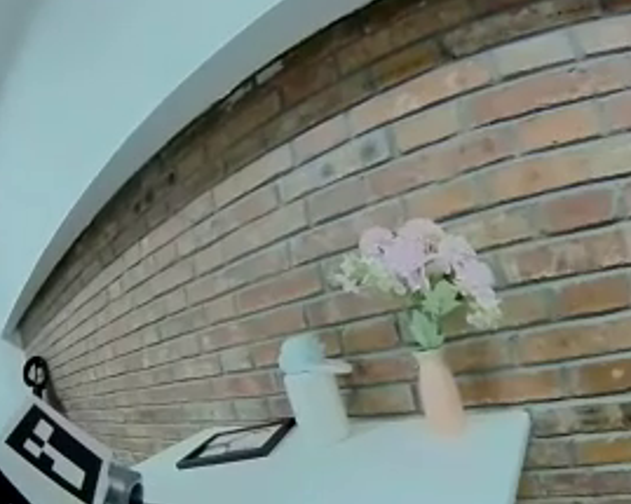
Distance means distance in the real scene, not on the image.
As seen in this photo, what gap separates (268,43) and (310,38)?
88 mm

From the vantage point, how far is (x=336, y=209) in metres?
0.62

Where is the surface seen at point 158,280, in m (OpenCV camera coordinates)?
(-0.424, 0.064, 0.984)

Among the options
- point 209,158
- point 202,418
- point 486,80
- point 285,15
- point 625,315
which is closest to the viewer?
point 625,315

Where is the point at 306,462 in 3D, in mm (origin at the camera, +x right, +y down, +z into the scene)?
(-30, 317, 494)

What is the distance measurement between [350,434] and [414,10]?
705 mm

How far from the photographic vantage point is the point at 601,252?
361 millimetres

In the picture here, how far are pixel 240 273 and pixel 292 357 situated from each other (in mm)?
269

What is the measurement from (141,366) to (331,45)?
40.42 inches

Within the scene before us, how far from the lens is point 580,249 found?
14.91 inches

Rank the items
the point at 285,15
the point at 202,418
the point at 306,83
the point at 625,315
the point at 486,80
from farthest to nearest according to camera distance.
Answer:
1. the point at 202,418
2. the point at 306,83
3. the point at 285,15
4. the point at 486,80
5. the point at 625,315

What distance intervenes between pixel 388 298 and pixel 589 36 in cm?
49.2

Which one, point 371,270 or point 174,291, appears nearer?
point 371,270

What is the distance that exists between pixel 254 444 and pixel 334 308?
0.29 metres

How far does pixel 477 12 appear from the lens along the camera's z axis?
0.47 meters

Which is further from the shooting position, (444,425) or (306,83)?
(306,83)

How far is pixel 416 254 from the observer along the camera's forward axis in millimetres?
385

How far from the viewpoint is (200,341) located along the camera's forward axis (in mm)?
882

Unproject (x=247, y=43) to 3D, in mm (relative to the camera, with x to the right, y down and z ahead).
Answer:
(-124, -342, 591)

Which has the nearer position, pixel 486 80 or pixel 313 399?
pixel 486 80

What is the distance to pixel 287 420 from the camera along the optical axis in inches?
27.14

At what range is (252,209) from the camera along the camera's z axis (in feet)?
2.44

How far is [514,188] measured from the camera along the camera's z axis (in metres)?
0.44
